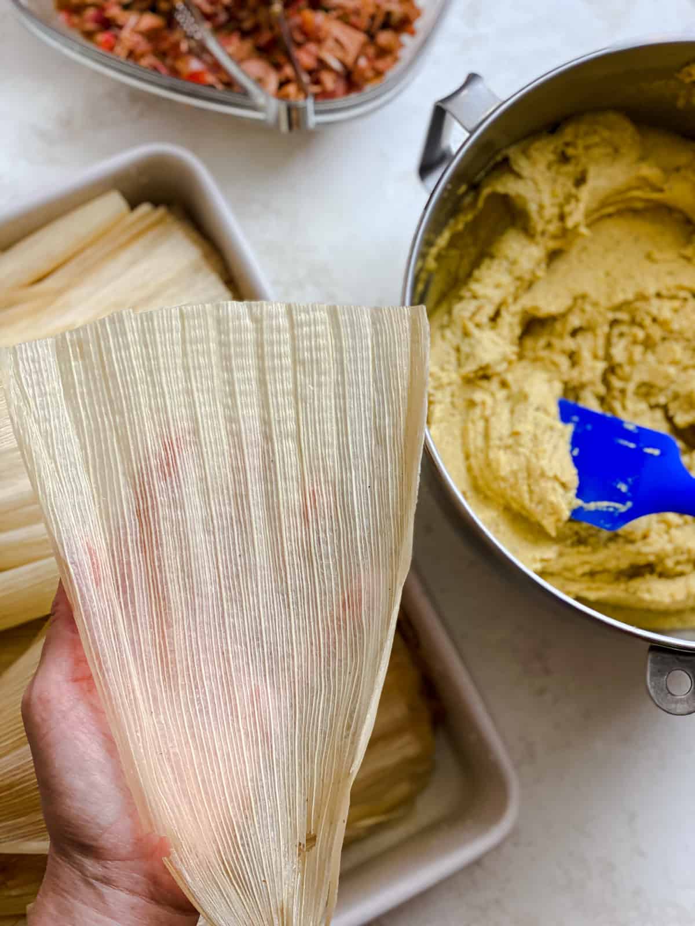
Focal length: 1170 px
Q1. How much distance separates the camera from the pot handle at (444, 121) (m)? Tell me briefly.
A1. In camera coordinates, the pot handle at (444, 121) has a depth of 0.579 m.

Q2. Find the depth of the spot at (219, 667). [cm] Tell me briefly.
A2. The estimated depth of the spot at (219, 667) from the camera is 44.6 cm.

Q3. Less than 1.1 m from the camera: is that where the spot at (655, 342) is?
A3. Yep

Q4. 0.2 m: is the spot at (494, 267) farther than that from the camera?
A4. Yep

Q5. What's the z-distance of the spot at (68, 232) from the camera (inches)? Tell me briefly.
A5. From where the picture was taken, the spot at (68, 232) is about 23.9 in away.

